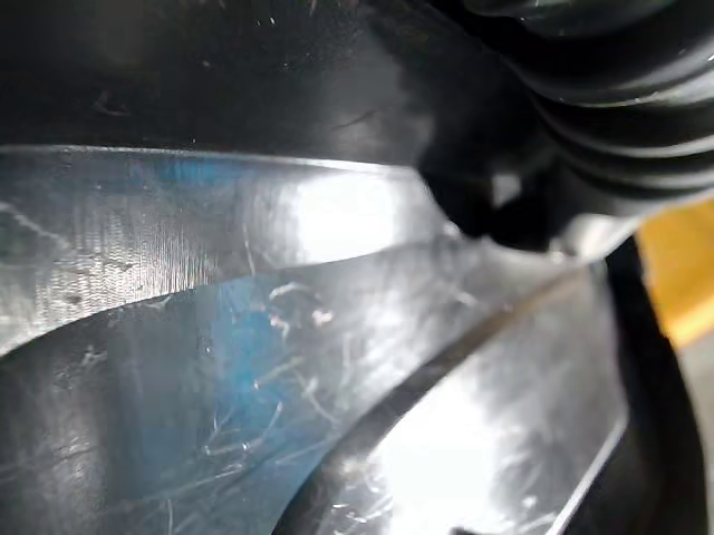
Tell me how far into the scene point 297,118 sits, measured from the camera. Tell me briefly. Roughly 8.8 centimetres from the viewpoint.
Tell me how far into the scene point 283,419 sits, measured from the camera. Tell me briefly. Roughly 9.2 centimetres from the viewpoint.
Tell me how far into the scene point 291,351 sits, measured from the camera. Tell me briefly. Roughly 9.9 centimetres from the viewpoint.
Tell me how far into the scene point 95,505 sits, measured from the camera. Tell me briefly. Roughly 6.9 centimetres from the viewpoint.
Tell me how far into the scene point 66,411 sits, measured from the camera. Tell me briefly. Roughly 7.0 centimetres from the viewpoint.
